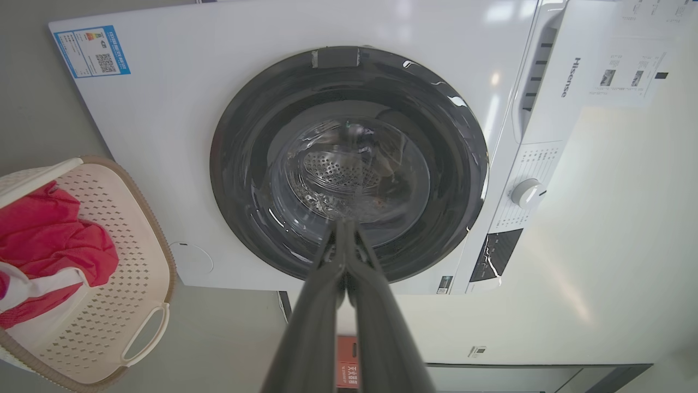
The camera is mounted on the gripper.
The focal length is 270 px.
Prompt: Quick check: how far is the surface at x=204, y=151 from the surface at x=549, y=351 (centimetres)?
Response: 178.1 centimetres

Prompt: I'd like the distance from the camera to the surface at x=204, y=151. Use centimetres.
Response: 47.4 centimetres

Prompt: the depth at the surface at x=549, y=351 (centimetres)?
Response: 130.4 centimetres

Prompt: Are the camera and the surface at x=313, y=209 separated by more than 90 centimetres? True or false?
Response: False

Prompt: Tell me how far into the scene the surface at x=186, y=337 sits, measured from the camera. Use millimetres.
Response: 729 millimetres

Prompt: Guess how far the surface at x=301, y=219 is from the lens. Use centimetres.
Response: 56.5 centimetres

